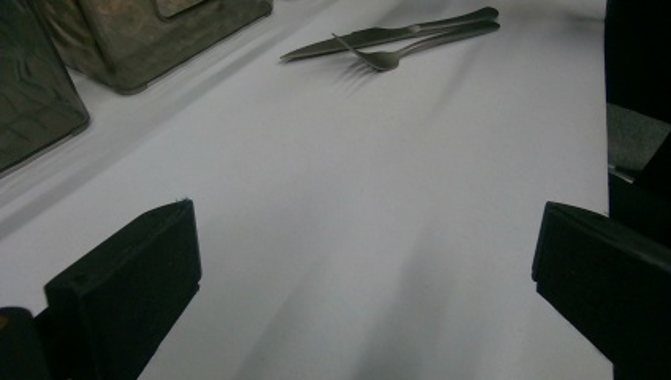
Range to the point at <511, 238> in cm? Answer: 17.0 cm
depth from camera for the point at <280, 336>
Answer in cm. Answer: 12.9 cm
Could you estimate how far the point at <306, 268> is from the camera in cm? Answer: 14.7 cm
